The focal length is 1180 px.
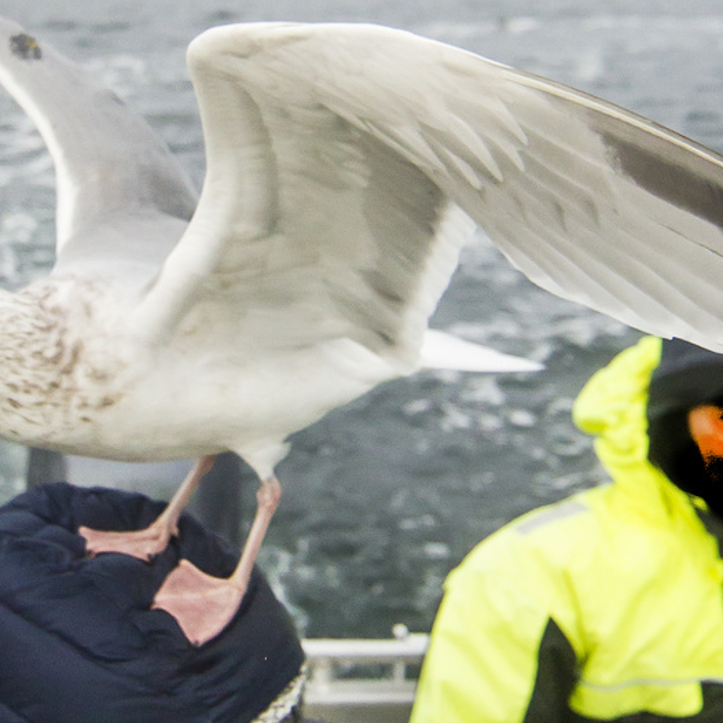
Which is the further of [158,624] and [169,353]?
[169,353]

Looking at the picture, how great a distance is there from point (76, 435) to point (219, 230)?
235 millimetres

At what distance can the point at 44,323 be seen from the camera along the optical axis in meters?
1.03

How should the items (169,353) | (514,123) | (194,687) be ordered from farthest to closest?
(169,353) > (514,123) > (194,687)

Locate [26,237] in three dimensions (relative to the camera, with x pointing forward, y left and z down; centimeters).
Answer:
(628, 177, -65)

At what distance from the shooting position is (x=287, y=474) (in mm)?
4704

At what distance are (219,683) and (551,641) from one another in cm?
76

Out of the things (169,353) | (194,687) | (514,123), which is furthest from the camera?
(169,353)

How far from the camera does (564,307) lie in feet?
21.4

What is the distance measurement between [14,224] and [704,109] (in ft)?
24.5

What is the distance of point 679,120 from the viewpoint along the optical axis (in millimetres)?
10745

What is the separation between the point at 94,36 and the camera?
14.6 metres

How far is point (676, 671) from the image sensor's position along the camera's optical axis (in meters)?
1.44

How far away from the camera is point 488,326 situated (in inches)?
238

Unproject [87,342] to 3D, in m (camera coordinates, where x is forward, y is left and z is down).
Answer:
(1.04, 0.24, -0.02)

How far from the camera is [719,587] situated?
148cm

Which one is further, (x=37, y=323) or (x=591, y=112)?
(x=37, y=323)

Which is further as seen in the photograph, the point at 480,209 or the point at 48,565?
the point at 480,209

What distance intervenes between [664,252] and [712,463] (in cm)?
65

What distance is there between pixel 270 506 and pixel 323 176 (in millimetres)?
351

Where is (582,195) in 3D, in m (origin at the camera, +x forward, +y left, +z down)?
(0.92, -0.17, -0.12)

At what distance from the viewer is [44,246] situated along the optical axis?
19.8 ft

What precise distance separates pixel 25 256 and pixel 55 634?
5.48 m
